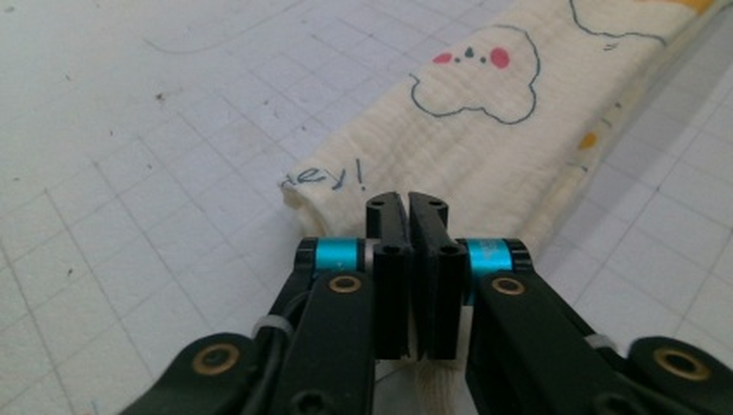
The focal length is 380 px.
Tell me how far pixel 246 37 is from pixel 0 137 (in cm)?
12.0

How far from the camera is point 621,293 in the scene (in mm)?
112

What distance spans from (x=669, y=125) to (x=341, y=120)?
0.432 feet

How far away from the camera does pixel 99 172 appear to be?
0.498ft

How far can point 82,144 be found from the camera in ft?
0.529

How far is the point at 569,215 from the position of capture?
12.0 cm

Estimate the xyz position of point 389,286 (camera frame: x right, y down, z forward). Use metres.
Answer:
(0.005, 0.016, 0.078)

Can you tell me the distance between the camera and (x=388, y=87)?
17.0cm

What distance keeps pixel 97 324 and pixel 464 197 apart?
0.122 meters

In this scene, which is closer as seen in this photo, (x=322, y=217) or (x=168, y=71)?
(x=322, y=217)

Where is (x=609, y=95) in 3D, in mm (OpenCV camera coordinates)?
(97, -45, 149)

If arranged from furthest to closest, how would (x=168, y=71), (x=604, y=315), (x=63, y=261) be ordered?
1. (x=168, y=71)
2. (x=63, y=261)
3. (x=604, y=315)

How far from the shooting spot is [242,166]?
149mm

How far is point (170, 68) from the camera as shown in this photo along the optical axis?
0.188 m

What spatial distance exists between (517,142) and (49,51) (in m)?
0.247

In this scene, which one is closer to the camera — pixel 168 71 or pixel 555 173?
pixel 555 173

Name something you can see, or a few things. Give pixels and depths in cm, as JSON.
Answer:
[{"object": "cloth", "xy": [484, 130], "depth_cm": 14.2}]

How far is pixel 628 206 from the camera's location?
12.8cm
